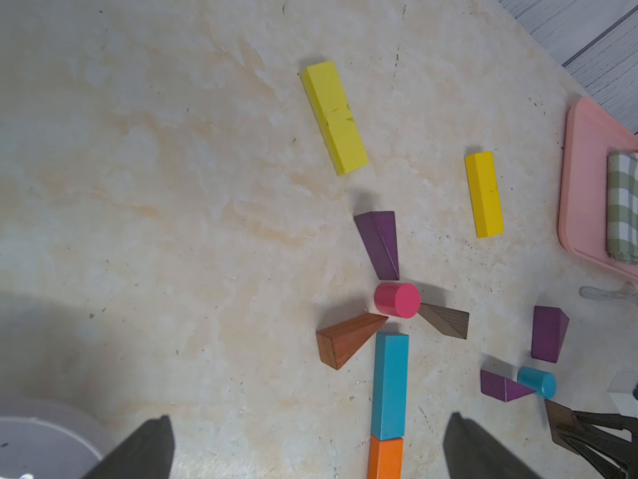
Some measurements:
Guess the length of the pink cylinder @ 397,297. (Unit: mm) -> 41
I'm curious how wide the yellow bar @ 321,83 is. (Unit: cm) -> 3.1
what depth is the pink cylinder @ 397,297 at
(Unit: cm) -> 27.1
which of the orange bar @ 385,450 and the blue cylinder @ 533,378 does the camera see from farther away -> blue cylinder
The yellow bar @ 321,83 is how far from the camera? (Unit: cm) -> 26.4
